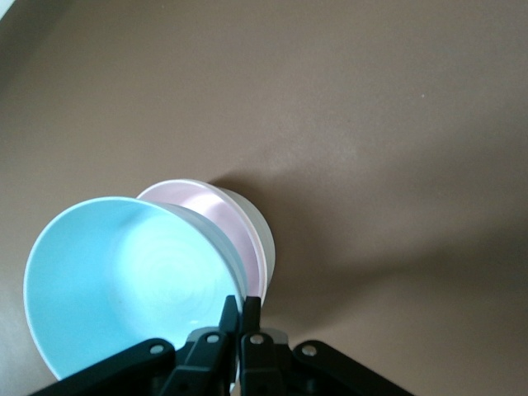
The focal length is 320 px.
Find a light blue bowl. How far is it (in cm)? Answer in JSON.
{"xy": [124, 281], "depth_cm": 19.9}
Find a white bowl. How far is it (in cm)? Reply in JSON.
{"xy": [257, 221], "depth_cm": 23.0}
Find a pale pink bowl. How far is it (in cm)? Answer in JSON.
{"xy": [221, 213], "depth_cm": 23.0}
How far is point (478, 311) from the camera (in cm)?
19.7
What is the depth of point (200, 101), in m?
0.257
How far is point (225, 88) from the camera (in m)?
0.247
